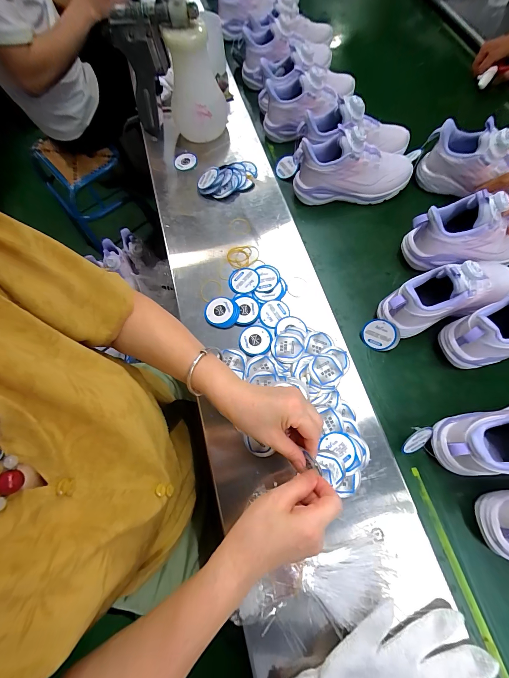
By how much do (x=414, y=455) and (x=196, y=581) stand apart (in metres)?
0.314

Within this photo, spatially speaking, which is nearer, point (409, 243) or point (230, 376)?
point (230, 376)

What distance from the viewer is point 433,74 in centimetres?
76.3

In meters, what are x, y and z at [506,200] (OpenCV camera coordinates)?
(0.347, -0.190, 0.399)

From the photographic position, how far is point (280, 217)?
52.3 cm

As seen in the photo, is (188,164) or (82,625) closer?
(82,625)

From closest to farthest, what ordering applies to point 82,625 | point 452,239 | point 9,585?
point 9,585 < point 82,625 < point 452,239

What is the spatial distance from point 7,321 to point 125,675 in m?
0.293

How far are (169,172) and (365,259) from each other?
16.41 inches

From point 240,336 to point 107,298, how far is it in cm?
19.5

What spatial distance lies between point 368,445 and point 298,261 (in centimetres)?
30.2

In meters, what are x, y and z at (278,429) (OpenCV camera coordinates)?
(0.025, 0.095, 0.305)

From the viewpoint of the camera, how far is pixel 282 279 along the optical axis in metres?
0.480

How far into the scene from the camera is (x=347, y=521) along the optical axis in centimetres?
34.9

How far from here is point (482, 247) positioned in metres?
0.442

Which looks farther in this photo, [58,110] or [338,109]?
[58,110]

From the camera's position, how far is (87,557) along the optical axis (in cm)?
22.8

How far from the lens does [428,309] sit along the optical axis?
0.399m

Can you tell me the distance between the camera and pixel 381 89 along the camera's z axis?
805mm

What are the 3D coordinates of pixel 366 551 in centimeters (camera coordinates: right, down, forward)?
(12.9, 24.6, 33.6)

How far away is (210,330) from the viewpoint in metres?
0.459

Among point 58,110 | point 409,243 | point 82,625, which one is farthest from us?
point 58,110

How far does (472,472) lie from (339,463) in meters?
0.164
